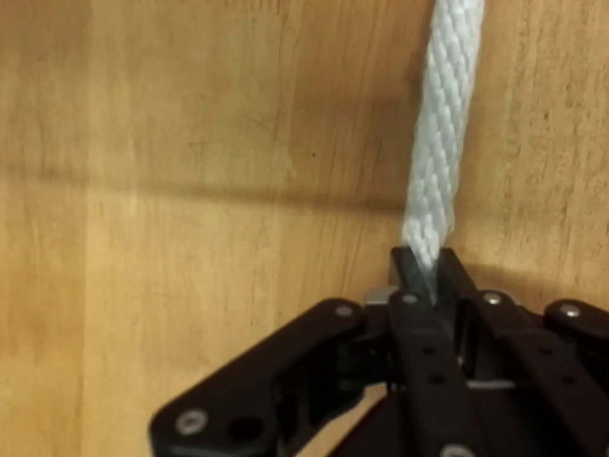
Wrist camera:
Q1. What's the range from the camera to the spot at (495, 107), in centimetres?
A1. The spot at (495, 107) sits about 16.3 centimetres away.

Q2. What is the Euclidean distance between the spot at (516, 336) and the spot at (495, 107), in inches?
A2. Best guess: 3.8 inches.

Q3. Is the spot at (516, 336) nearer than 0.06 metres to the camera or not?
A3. No

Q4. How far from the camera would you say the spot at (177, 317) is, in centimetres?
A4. The spot at (177, 317) sits about 19.1 centimetres away.

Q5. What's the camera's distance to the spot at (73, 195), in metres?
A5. 0.189 metres.

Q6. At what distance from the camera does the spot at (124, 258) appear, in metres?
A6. Estimated at 0.190 metres.

